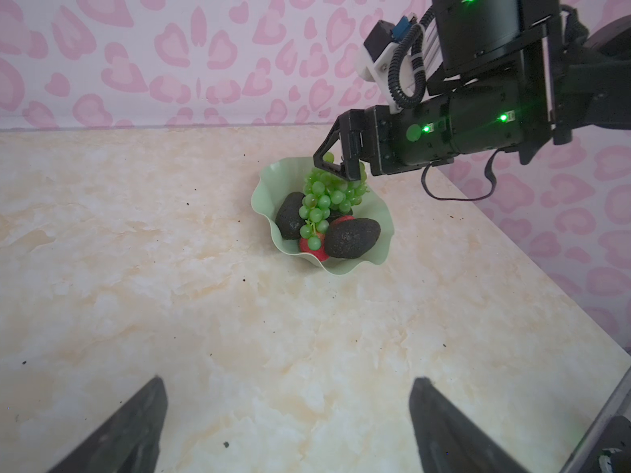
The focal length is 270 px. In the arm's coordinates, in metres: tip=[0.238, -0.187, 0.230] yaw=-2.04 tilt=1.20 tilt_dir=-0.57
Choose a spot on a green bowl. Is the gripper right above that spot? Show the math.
Green bowl: pixel (284, 175)
Going straight down, the gripper lands at: (225, 458)
Offset right in the picture: about 0.043 m
Offset up in the picture: about 0.350 m
Picture right, in the arm's axes = (cos(yaw), sin(yaw)) = (cos(-2.04), sin(-2.04)) = (-0.452, -0.892)
Picture up, in the arm's axes = (-sin(yaw), cos(yaw)) = (0.892, -0.452)
Move = offset right * picture right + offset up * picture up = 0.043 * (-0.452, -0.892) + 0.350 * (0.892, -0.452) = (0.293, -0.197) m
Target = tip + move = (0.238, -0.187) + (0.293, -0.197) = (0.531, -0.384) m
Length of the move = sqrt(0.293^2 + (-0.197)^2) = 0.353 m
Lined up (within 0.02 m)? 0.353 >= 0.02, so no
